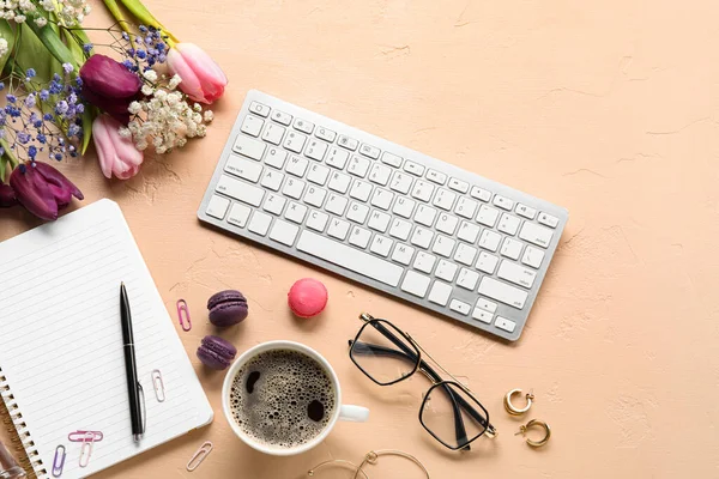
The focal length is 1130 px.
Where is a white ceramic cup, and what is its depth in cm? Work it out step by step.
Position in the image: (336, 413)
Endpoints: (224, 381), (366, 419)
Apparent size = √((366 − 224)² + (419 − 381)²) = 147 px
True size ≈ 11.2 cm
Distance from the camera = focal length × true size ÷ apparent size = 1130 × 11.2 ÷ 147 = 86.1 cm
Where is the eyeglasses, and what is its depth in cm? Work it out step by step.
Position in the image: (440, 398)
Endpoints: (360, 319), (493, 436)
Apparent size = √((493 − 360)² + (436 − 319)²) = 177 px
True size ≈ 14.4 cm
Distance from the camera = focal length × true size ÷ apparent size = 1130 × 14.4 ÷ 177 = 91.9 cm
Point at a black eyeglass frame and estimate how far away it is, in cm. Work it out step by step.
Position in the image: (428, 373)
Endpoints: (360, 319), (491, 437)
Apparent size = √((491 − 360)² + (437 − 319)²) = 176 px
True size ≈ 14.4 cm
Distance from the camera = focal length × true size ÷ apparent size = 1130 × 14.4 ÷ 176 = 92.5 cm
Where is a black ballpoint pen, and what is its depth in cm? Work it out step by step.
Position in the image: (131, 367)
Endpoints: (121, 283), (138, 441)
Apparent size = √((138 − 121)² + (441 − 283)²) = 159 px
True size ≈ 12.6 cm
Distance from the camera = focal length × true size ÷ apparent size = 1130 × 12.6 ÷ 159 = 89.5 cm
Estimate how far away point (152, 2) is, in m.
0.943
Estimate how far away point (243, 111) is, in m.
0.925
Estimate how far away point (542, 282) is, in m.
0.921
